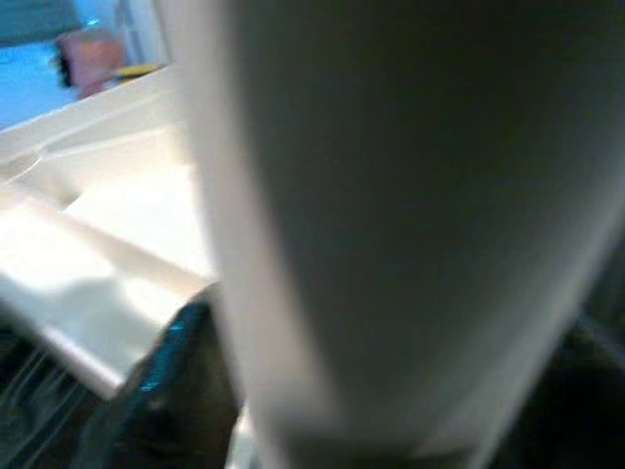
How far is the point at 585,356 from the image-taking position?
0.060 m

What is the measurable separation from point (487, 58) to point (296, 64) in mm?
20

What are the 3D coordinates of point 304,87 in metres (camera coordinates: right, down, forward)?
(-0.001, -0.016, 0.044)

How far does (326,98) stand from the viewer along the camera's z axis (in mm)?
44

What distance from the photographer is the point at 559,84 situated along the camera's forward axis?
45 millimetres

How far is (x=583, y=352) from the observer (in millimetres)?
61

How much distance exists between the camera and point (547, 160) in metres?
0.050

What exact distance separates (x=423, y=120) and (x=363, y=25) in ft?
0.037

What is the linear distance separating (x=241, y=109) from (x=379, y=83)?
0.059 feet

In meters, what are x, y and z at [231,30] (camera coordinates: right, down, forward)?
(-0.009, -0.023, 0.045)

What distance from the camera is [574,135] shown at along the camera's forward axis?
0.050 metres

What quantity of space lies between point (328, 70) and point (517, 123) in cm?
2.2

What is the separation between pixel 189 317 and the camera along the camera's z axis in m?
0.071

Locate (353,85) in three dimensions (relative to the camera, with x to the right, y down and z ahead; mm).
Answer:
(4, -15, 42)

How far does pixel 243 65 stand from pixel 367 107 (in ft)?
0.052

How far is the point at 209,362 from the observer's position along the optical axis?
0.066 metres

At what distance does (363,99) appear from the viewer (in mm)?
42
